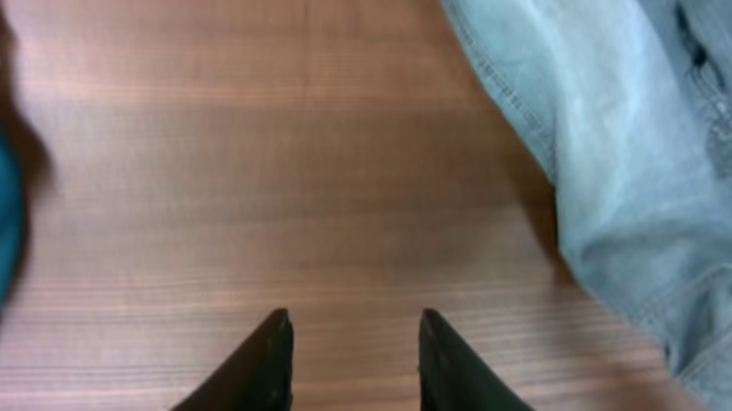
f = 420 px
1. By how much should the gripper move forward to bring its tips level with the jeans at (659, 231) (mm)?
202
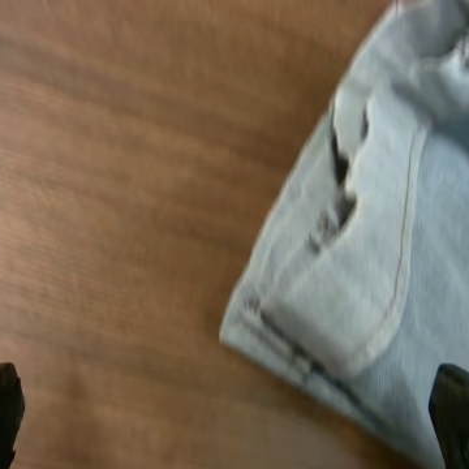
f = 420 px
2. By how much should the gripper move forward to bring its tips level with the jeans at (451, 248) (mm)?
103
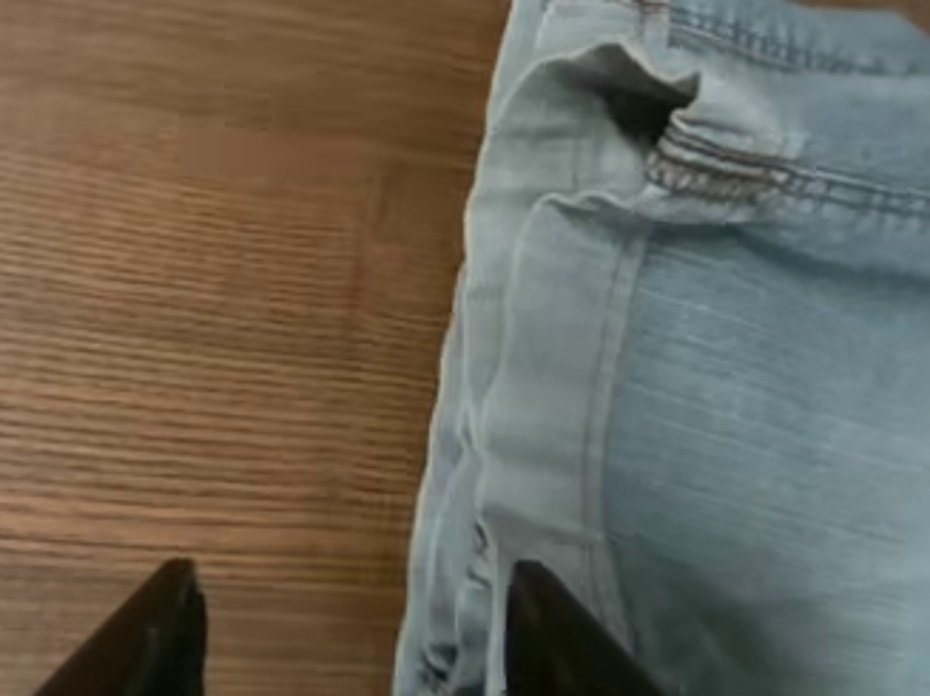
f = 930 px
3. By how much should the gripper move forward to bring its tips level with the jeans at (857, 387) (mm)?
133
